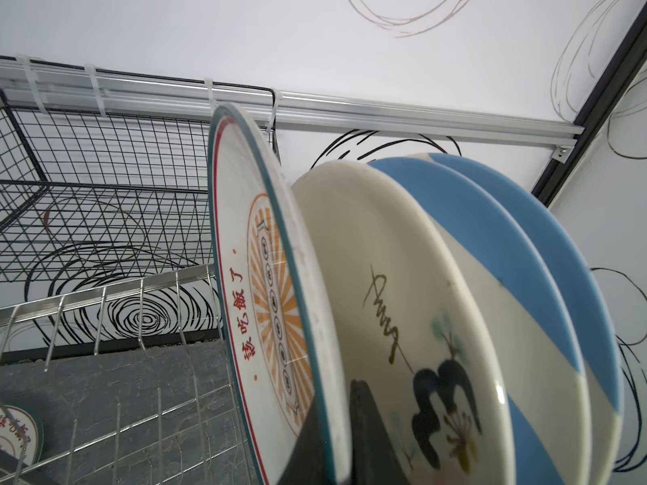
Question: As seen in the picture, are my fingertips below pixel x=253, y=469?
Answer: No.

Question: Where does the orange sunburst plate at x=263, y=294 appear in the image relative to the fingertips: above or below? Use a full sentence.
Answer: The orange sunburst plate at x=263, y=294 appears above the fingertips in the image.

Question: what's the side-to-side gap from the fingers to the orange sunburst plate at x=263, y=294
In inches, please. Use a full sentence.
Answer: To line the gripper up with the orange sunburst plate at x=263, y=294, it needs to move 1.7 in left.

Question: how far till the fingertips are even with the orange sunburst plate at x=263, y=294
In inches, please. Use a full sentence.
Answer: The forward distance from the fingertips along the gripper's axis to the orange sunburst plate at x=263, y=294 is 2.7 in.

